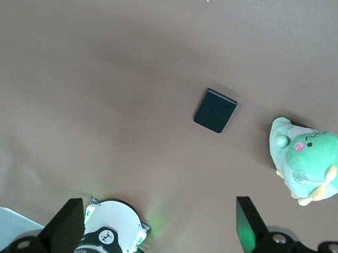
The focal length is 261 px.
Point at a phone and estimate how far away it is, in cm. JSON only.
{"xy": [215, 110], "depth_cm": 58.0}
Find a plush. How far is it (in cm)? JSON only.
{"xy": [309, 164], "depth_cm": 41.2}
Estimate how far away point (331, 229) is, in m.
0.631
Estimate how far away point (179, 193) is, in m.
0.681
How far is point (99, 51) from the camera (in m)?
0.594
